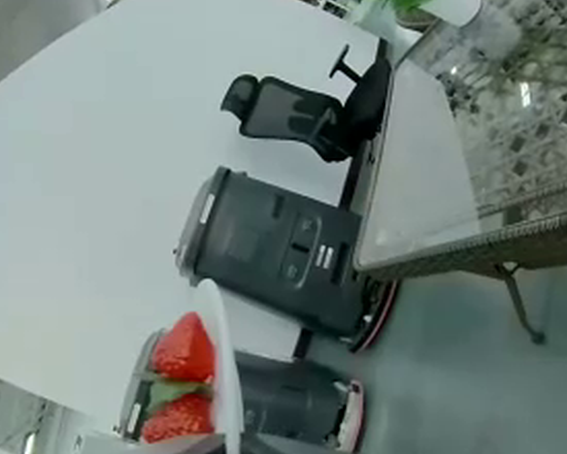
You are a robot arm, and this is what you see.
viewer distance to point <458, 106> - 536 millimetres.
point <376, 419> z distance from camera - 1171 millimetres.
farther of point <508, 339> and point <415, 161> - Point <508, 339>.
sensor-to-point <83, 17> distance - 5015 millimetres.
